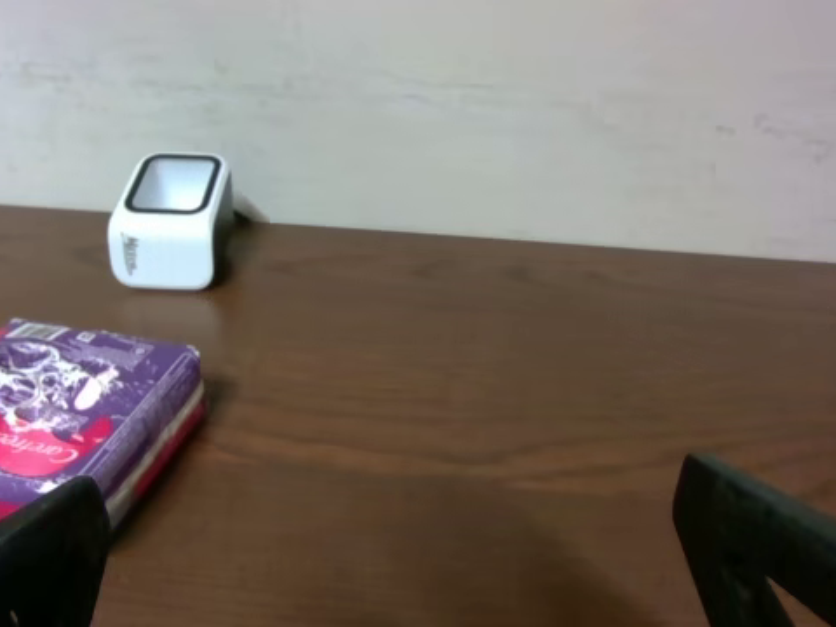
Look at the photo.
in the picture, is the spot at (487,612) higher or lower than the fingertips The spot at (487,612) is lower in the picture.
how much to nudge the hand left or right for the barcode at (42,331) The lateral offset of the barcode at (42,331) from the gripper fingertips is 19.2 centimetres left.
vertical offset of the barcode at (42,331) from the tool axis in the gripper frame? The TCP, moving up or down in the gripper's frame to center on the barcode at (42,331), needs to go 7.2 centimetres down.
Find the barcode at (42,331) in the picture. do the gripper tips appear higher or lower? The gripper tips are lower in the picture.
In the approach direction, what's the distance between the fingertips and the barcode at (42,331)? Along the gripper's pointing direction, the barcode at (42,331) lies ahead of the fingertips by 21.3 centimetres.
